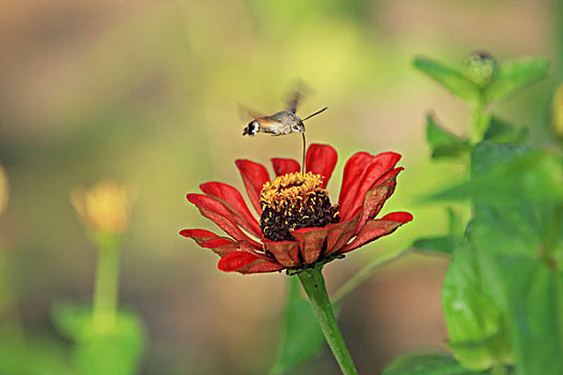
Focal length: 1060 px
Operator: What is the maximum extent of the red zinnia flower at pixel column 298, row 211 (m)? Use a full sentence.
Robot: The longest side of the red zinnia flower at pixel column 298, row 211 is approximately 0.098 m.
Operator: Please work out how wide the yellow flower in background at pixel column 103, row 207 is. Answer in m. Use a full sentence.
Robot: To fit around the yellow flower in background at pixel column 103, row 207, the fingers should spread 0.037 m.
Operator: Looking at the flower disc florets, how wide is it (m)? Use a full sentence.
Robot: The real-world width of the flower disc florets is close to 0.034 m.
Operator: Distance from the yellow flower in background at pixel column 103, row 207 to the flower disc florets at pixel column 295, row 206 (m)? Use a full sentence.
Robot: Going straight from the flower disc florets at pixel column 295, row 206 to the yellow flower in background at pixel column 103, row 207 covers 0.268 m.
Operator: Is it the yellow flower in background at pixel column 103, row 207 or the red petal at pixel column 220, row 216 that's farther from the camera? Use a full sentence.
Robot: Comparing the red petal at pixel column 220, row 216 and the yellow flower in background at pixel column 103, row 207, the more distant object is the yellow flower in background.
